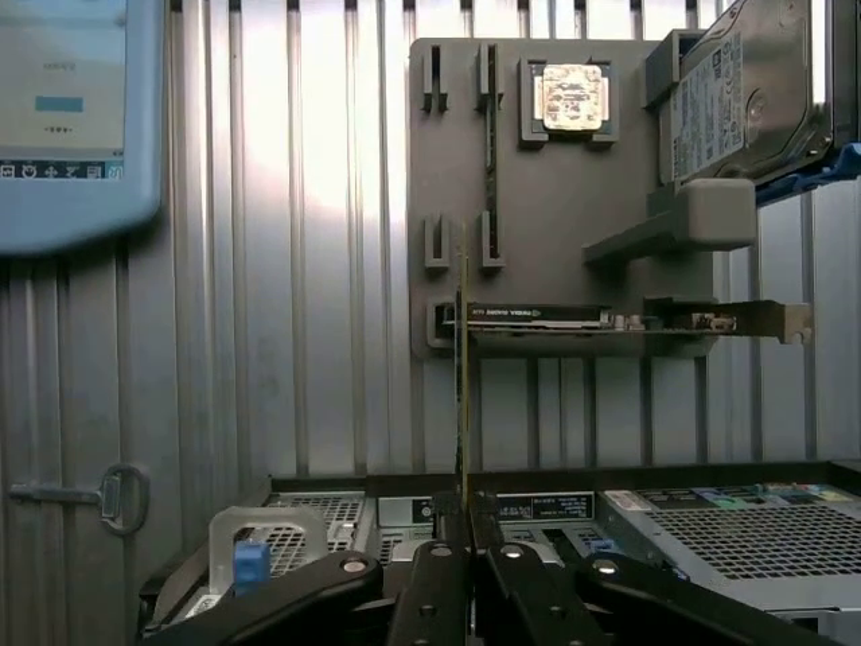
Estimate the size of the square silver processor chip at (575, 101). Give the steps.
Real size ≈ 4.4 cm
Opposite edges: (575, 65), (575, 131)
Apparent size = 131 − 65 = 66 px
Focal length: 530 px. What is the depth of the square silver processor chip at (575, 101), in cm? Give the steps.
Depth = focal length × real size / apparent size = 530 × 4.4 / 66 = 35.3 cm
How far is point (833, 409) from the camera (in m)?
0.371
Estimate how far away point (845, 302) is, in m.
0.372
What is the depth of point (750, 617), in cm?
8.2
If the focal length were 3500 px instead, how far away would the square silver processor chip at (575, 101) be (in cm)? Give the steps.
Depth = focal length × real size / apparent size = 3500 × 4.4 / 66 = 233.3 cm
